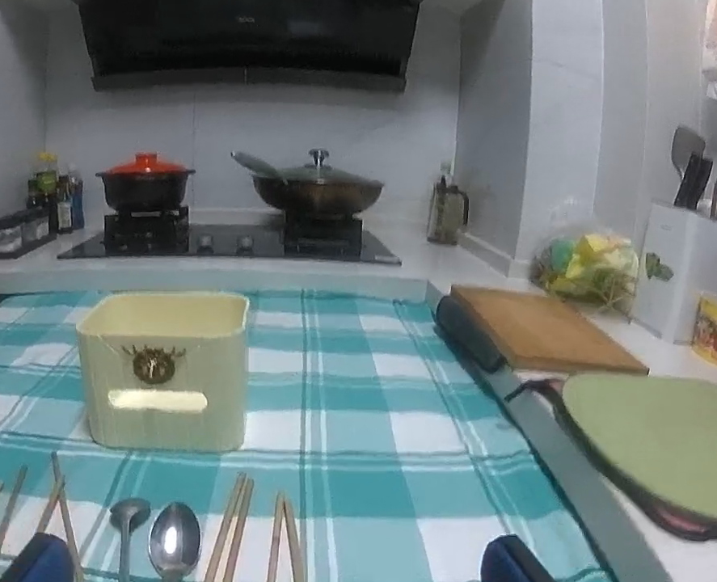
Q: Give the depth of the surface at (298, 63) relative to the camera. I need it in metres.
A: 1.259 metres
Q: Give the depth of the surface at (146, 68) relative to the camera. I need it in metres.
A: 1.193 metres
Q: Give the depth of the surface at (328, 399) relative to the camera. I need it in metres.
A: 0.573 metres
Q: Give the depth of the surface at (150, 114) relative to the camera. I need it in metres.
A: 1.325 metres
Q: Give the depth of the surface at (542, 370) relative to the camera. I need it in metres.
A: 0.565 metres
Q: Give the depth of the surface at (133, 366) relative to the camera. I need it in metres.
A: 0.405 metres
